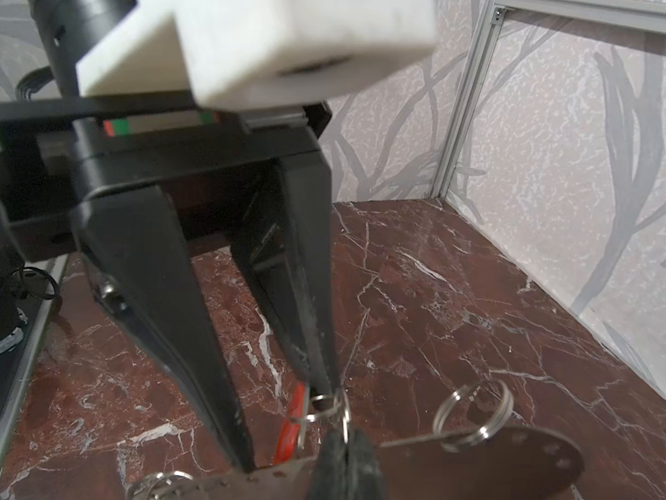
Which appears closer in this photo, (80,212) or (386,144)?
(80,212)

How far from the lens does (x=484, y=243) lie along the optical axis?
28.28 inches

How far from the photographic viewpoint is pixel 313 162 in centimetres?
12.4

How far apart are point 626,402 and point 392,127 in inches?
22.87

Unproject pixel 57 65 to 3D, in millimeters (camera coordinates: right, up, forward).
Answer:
(-92, 58, 124)

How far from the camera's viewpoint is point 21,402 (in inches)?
14.02

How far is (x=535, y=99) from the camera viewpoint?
648mm

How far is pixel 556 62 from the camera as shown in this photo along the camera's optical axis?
0.603m

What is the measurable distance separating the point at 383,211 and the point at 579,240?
347mm

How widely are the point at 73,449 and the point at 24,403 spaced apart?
7.3cm

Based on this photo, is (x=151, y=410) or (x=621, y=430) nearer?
(x=151, y=410)

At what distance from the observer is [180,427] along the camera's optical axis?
1.177ft

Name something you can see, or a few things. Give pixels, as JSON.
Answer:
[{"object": "keyring", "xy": [484, 436]}]

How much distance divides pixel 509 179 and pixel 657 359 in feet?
1.174

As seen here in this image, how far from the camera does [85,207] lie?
0.088 metres

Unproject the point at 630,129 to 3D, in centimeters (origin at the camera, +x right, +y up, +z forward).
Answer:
(42.9, 16.3, 51.5)

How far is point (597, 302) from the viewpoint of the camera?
1.908ft

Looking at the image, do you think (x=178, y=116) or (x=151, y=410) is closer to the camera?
(x=178, y=116)
